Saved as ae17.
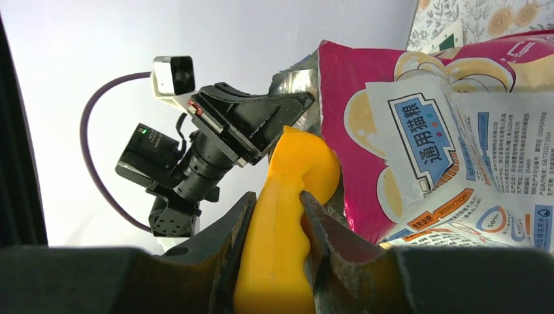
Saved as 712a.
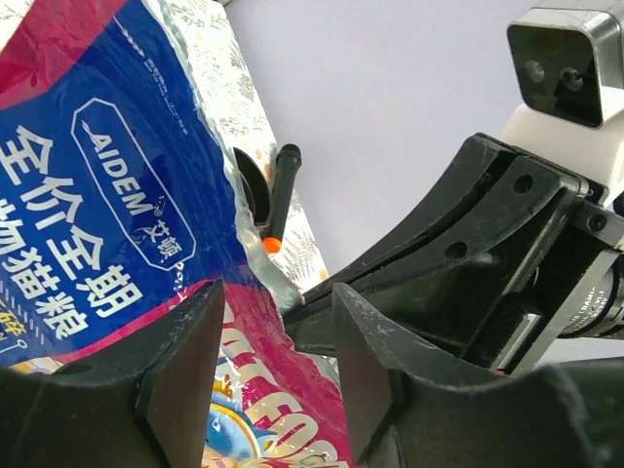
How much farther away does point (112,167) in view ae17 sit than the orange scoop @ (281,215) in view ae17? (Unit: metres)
0.647

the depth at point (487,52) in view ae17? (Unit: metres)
0.240

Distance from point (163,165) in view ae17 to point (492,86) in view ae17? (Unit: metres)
0.346

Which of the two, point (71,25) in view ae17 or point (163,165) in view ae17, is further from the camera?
point (71,25) in view ae17

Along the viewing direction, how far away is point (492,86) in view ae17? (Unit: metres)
0.231

